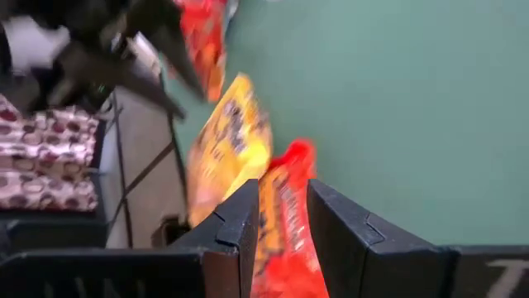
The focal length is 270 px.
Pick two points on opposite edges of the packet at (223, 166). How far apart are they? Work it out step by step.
True span ~ 13.4 cm
Edge pixels: (189, 221), (259, 109)
Span in the image = sqrt((259 - 189)**2 + (221 - 109)**2) = 132 px
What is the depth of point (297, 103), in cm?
28.2
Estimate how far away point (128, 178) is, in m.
2.41
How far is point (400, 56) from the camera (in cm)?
22.6
